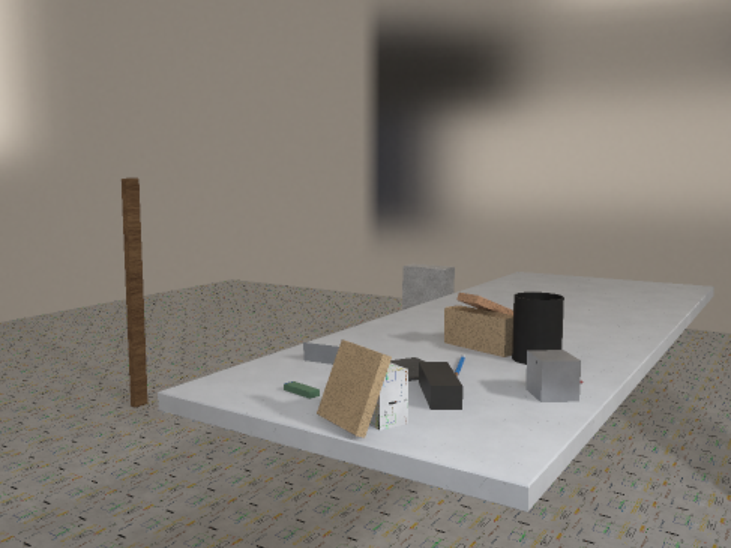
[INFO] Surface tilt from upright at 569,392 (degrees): 0
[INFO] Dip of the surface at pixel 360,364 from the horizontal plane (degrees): 67
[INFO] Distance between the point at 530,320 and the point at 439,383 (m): 0.281
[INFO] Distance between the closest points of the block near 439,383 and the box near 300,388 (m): 0.150
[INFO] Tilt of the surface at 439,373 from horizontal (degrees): 0
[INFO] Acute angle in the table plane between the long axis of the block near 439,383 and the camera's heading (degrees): 3
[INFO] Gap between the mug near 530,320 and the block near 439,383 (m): 0.179
